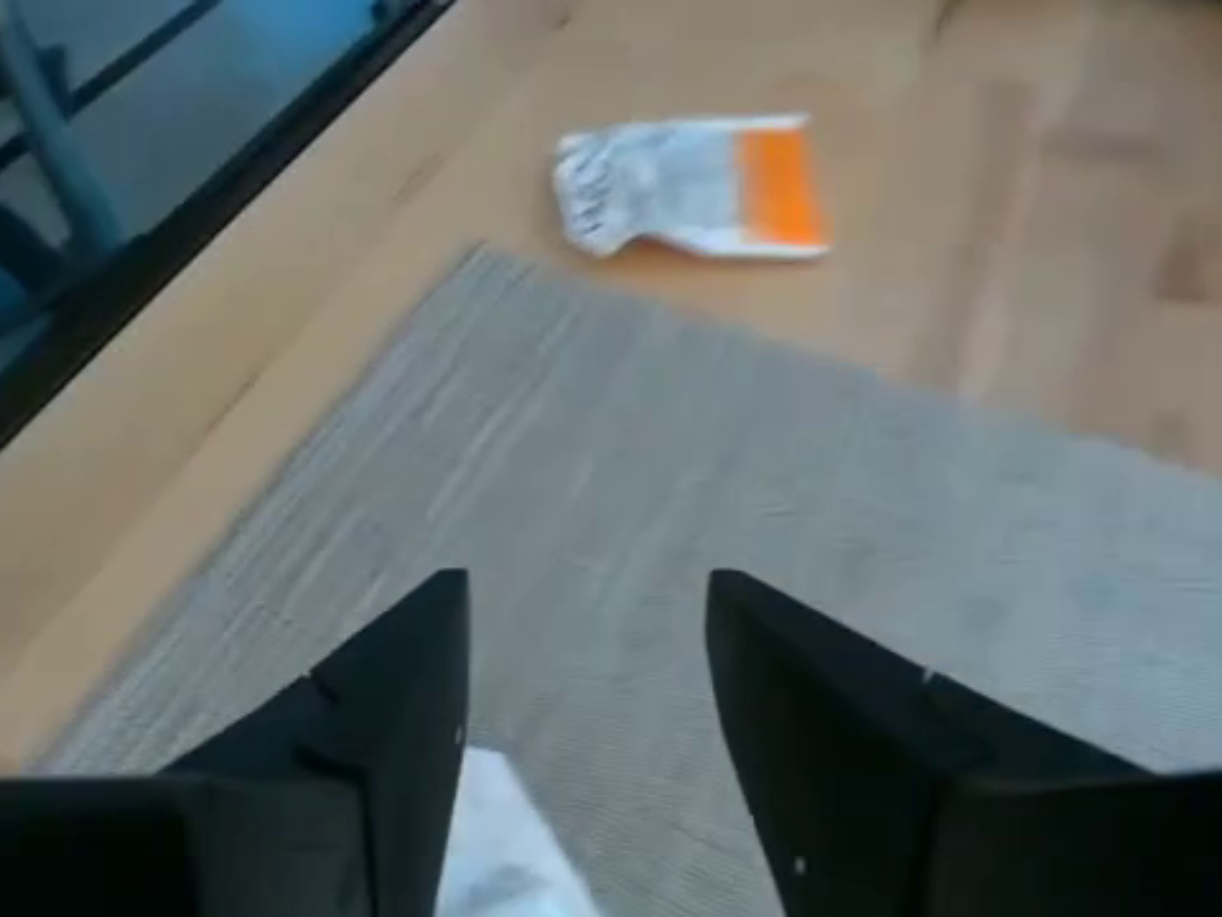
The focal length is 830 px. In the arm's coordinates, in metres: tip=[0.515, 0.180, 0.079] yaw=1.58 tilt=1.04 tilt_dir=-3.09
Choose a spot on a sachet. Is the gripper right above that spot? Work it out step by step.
Sachet: pixel (515, 854)
Going straight down, the gripper lands at: (605, 781)
Offset right in the image ≈ -0.018 m
Offset up in the image ≈ -0.014 m
Image right, in the arm's axes = (cos(yaw), sin(yaw)) = (cos(1.58), sin(1.58)) = (-0.009, 1.000)
Image up, in the arm's axes = (-sin(yaw), cos(yaw)) = (-1.000, -0.009)
Move = offset right × image right + offset up × image up = -0.018 × (-0.009, 1.000) + (-0.014) × (-1.000, -0.009) = (0.014, -0.018) m
Goal = tip + move = (0.515, 0.180) + (0.014, -0.018) = (0.529, 0.162) m
Length of the move = √(0.014² + (-0.018)²) = 0.023 m
Lined up (within 0.02 m)? 0.023 ≥ 0.02, so no
